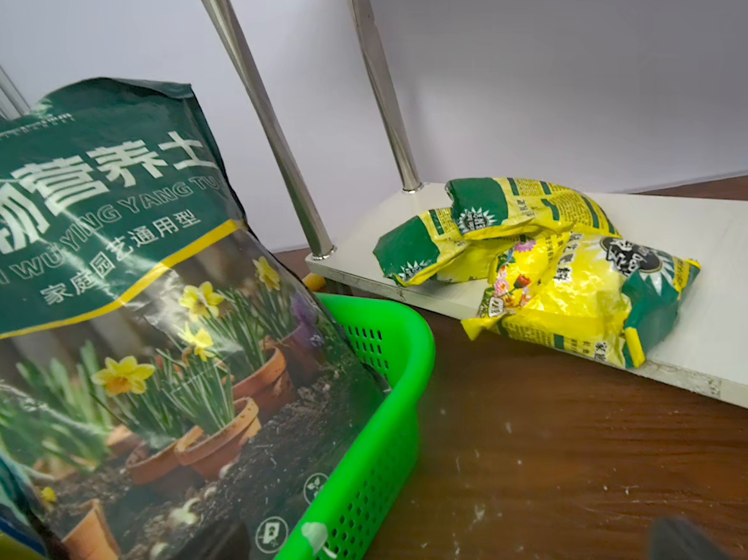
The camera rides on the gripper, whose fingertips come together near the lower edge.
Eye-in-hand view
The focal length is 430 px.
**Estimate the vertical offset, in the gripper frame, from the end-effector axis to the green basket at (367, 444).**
Down 8.4 cm

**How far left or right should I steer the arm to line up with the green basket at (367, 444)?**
Left 3.1 cm

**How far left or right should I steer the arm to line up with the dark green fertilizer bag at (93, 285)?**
Left 18.5 cm

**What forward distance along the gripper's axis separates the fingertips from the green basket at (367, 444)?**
11.3 cm

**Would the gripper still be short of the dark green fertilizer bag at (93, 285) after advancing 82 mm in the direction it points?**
Yes

